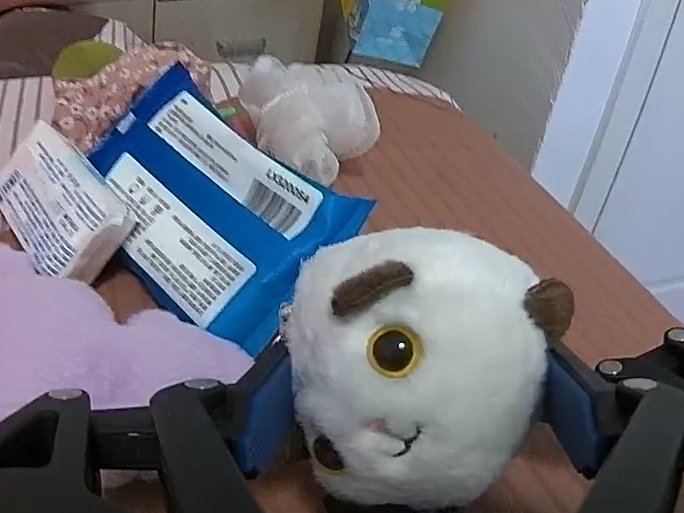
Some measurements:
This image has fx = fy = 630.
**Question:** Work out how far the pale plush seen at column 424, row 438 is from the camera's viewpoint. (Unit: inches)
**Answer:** 4.8 inches

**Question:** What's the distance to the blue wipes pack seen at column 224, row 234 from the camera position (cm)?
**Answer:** 22.0 centimeters

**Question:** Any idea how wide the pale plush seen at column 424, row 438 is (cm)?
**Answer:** 5.7 centimeters

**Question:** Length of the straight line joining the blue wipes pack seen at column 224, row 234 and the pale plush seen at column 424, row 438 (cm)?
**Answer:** 12.7 centimeters

